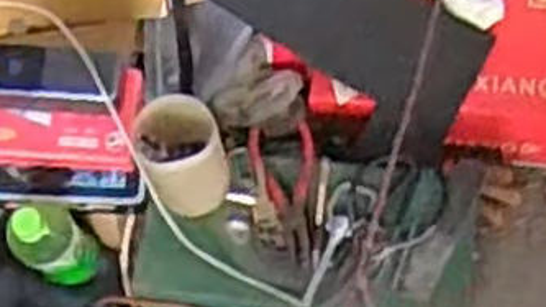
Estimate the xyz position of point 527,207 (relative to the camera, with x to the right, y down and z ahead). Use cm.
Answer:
(26.3, 5.6, 124.4)

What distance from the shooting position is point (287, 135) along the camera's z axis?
120.8 cm

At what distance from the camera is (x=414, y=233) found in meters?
1.108

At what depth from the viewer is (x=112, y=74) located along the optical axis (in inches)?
43.34

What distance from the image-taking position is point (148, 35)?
1.182 meters

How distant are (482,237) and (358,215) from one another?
0.631 ft

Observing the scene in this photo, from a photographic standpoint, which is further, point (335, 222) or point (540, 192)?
point (540, 192)

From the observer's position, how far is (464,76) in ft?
3.917

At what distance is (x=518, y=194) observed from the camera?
124.6 centimetres

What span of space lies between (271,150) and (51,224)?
0.232 meters

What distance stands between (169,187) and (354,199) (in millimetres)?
171

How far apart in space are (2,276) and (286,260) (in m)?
0.302

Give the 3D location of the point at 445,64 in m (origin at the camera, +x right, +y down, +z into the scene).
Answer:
(0.169, -0.087, 1.187)

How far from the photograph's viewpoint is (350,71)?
1.200 m

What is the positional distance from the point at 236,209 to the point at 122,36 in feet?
0.706

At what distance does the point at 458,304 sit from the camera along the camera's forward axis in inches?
44.44

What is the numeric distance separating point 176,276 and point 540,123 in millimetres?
398

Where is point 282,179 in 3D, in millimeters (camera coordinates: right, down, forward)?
(9, 25, 1143)

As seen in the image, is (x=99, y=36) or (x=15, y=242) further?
(x=99, y=36)

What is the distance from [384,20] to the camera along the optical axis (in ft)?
3.952

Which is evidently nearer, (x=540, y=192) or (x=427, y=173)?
(x=427, y=173)
